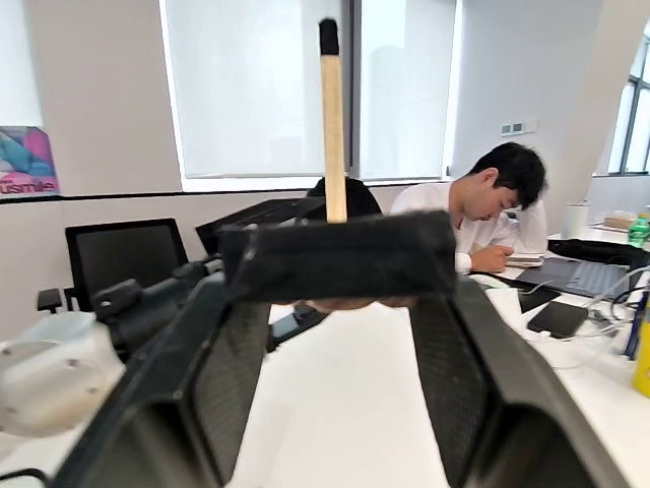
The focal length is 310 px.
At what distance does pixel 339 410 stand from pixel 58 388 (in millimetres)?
323

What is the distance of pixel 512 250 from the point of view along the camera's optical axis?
994 mm

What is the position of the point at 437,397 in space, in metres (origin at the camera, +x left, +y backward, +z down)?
(-0.026, -0.075, 0.034)

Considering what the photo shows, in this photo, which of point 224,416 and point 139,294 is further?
point 139,294

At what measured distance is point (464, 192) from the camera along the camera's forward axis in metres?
1.12

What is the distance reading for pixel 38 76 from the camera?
1.20 meters

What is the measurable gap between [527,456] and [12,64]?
6.151 feet

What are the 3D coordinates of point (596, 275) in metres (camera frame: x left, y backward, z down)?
(-0.794, -0.923, 0.050)

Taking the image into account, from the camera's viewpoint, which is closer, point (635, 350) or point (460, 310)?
point (460, 310)

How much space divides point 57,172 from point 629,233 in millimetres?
2314

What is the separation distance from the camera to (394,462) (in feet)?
1.10

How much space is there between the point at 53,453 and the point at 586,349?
2.627 feet

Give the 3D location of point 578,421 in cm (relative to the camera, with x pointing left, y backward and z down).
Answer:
(-3.8, -4.8, 2.5)

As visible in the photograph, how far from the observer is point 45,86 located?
122.1 cm

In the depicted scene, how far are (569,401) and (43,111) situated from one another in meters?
1.80

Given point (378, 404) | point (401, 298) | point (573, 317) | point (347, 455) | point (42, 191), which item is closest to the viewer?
point (401, 298)

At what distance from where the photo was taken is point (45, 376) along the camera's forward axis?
0.16 metres

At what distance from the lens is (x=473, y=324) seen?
6.3 centimetres

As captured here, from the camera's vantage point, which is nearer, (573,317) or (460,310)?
(460,310)

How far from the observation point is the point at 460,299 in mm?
69

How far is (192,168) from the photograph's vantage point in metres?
1.71

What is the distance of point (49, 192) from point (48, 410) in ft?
5.16

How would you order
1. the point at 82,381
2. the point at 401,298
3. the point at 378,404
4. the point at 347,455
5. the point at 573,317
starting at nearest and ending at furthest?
1. the point at 401,298
2. the point at 82,381
3. the point at 347,455
4. the point at 378,404
5. the point at 573,317
